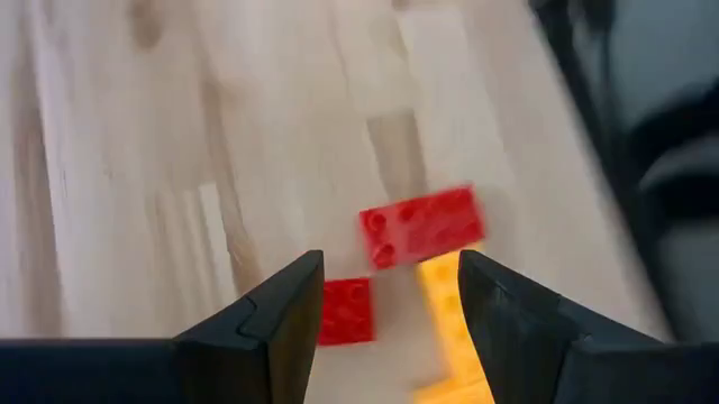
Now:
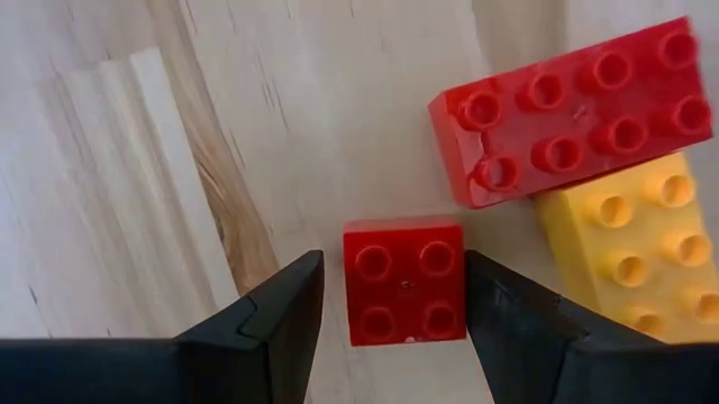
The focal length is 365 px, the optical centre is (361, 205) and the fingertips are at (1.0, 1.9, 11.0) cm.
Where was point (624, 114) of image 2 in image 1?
[444, 226]
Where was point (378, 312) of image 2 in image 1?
[328, 324]
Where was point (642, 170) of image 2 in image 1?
[454, 253]
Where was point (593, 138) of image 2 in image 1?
[430, 237]
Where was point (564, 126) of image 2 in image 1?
[417, 231]
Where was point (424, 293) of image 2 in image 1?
[352, 313]
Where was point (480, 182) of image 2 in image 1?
[378, 257]
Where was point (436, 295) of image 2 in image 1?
[359, 314]
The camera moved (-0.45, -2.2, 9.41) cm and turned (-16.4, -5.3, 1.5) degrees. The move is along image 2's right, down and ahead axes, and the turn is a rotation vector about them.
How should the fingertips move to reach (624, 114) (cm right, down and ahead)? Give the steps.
In image 1: (444, 226)
Lens distortion: small
Corrected for the turn = (444, 226) rotated by (16.4, 5.3, -1.5) degrees = (482, 116)
Disparity in x = 482 - 624 = -142 px
Pixels from centre = 482 - 361 = 121 px
Depth = (focal length × move right - pixels from centre × move ahead) / disparity = (365 × (-0.45) - 121 × 9.41) / (-142) = (-164.25 - 1138.61) / (-142) = -1302.86 / (-142) = 9.2 cm
Right of the camera = (x - centre x) × depth / focal length = (624 - 361) × 9.2 / 365 = 6.6 cm
Down from the camera = (y - centre y) × depth / focal length = (114 - 205) × 9.2 / 365 = -2.3 cm
Offset = (right, down, depth) - fingertips = (6.6, -2.3, 9.2) - (1.0, 1.9, 11.0) = (5.6, -4.2, -1.8) cm
Between the fingers? no
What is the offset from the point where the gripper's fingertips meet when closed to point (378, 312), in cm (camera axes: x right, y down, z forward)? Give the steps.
In image 1: (328, 324)
Lens distortion: small
Corrected for the turn = (328, 324) rotated by (16.4, 5.3, -1.5) degrees = (364, 216)
Disparity in y = 216 - 312 = -96 px
Pixels from centre = 216 - 205 = 11 px
Depth = (focal length × move down - pixels from centre × move ahead) / disparity = (365 × (-2.2) - 11 × 9.41) / (-96) = (-803 - 103.51) / (-96) = -906.51 / (-96) = 9.4 cm
Right of the camera = (x - centre x) × depth / focal length = (378 - 361) × 9.4 / 365 = 0.4 cm
Down from the camera = (y - centre y) × depth / focal length = (312 - 205) × 9.4 / 365 = 2.8 cm
Offset = (right, down, depth) - fingertips = (0.4, 2.8, 9.4) - (1.0, 1.9, 11.0) = (-0.6, 0.9, -1.6) cm
Between the fingers? yes
